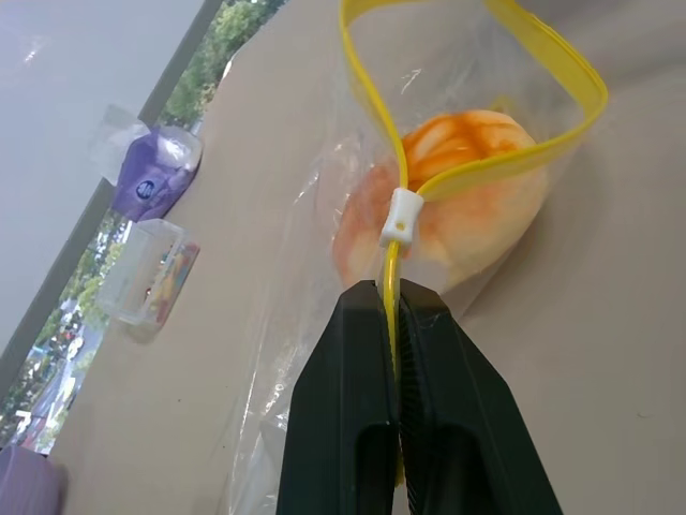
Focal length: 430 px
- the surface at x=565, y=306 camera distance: 0.13 m.
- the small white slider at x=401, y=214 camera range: 0.09 m.
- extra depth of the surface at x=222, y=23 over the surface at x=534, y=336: 0.77 m.
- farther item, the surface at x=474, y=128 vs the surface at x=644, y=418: The surface at x=474, y=128.
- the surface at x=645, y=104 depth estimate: 0.13 m.
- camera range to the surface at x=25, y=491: 0.32 m.
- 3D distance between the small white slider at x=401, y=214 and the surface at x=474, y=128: 0.06 m.
